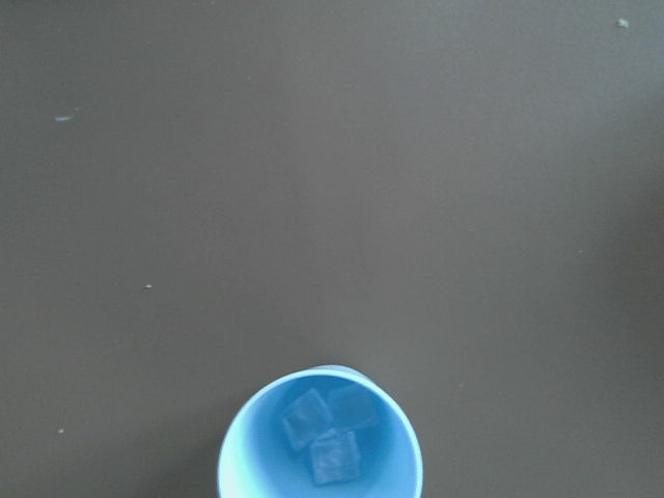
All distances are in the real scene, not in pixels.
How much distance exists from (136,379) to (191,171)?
0.123 meters

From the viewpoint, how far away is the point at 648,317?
0.259m

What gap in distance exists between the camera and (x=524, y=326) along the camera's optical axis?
26.2 cm

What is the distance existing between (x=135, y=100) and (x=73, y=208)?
74 millimetres

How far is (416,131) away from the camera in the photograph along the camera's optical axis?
0.277m

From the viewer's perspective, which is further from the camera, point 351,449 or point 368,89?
point 368,89

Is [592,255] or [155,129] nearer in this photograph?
[592,255]

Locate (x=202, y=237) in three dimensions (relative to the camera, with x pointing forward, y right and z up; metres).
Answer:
(0.278, -0.076, 0.006)

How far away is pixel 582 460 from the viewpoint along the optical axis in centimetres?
25.3

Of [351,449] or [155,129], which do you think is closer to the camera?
[351,449]

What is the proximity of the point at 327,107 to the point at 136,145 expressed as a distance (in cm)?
11.6

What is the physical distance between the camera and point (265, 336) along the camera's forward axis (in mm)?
270

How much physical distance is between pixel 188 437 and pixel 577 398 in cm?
21.3

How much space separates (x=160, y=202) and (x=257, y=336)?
3.83 inches

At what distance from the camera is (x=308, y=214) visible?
0.276 metres

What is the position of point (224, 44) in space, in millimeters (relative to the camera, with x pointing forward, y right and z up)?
(290, -66, 123)

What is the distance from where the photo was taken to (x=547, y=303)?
0.861 ft

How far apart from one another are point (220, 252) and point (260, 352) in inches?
2.42

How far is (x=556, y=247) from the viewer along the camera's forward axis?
26.5cm

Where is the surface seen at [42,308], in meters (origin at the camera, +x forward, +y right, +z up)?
(0.279, -0.170, -0.036)

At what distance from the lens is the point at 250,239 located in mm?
276
